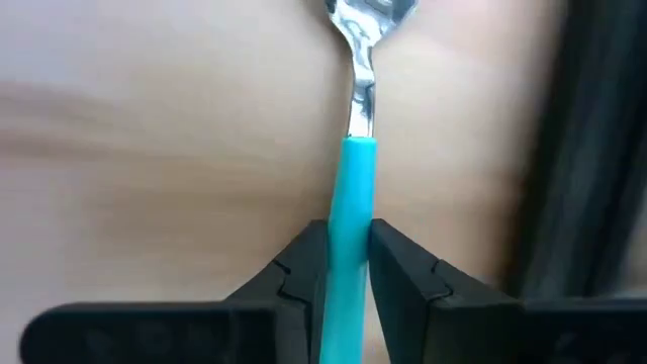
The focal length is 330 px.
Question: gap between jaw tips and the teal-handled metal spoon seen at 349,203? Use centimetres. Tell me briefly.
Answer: I'd put it at 1.6 cm.

